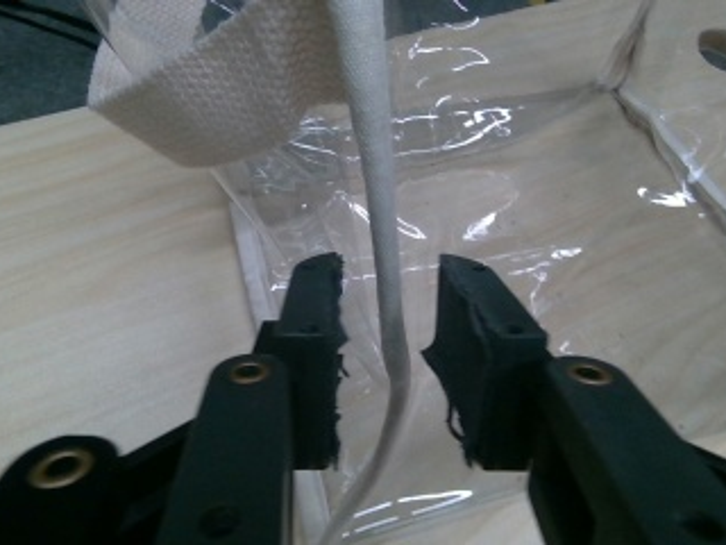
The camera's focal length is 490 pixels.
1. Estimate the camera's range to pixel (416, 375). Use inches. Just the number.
8.1
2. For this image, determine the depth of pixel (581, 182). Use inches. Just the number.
10.6
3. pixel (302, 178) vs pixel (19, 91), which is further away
pixel (19, 91)
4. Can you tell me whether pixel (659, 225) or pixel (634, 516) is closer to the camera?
pixel (634, 516)
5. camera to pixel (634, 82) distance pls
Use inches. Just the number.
12.5
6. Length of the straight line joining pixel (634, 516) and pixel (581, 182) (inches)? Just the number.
9.8
